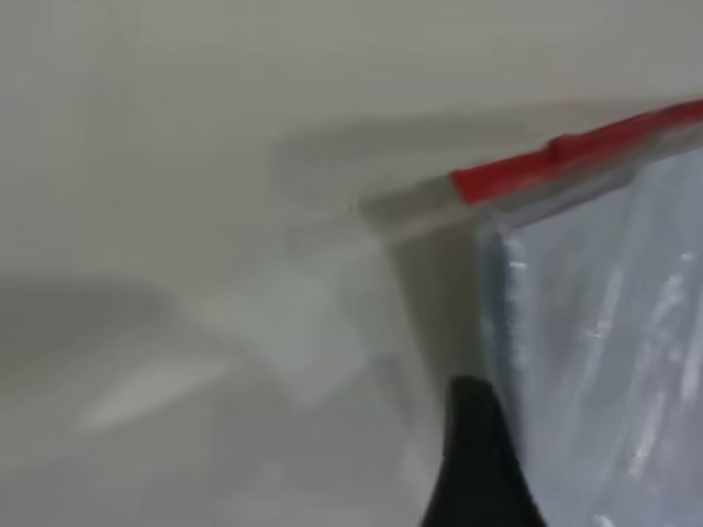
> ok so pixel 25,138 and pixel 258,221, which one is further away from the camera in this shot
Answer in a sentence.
Pixel 258,221 sits farther back.
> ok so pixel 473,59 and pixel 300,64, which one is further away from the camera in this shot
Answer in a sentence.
Pixel 473,59 sits farther back.
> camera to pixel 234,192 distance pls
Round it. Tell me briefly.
About 19 centimeters.
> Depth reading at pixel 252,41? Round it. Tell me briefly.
Looks like 20 centimeters.
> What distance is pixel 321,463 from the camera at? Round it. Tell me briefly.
Maybe 19 centimeters.
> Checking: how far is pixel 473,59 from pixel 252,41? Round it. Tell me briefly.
Around 8 centimeters.
